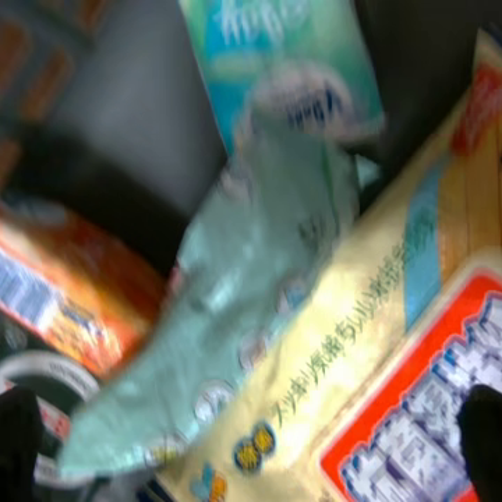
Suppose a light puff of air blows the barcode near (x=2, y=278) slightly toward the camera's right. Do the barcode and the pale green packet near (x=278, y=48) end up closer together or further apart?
closer together
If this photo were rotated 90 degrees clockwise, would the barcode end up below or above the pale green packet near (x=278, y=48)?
above
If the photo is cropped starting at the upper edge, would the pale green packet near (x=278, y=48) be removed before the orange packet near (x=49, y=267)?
yes
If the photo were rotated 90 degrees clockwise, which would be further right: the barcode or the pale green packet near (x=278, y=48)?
the pale green packet
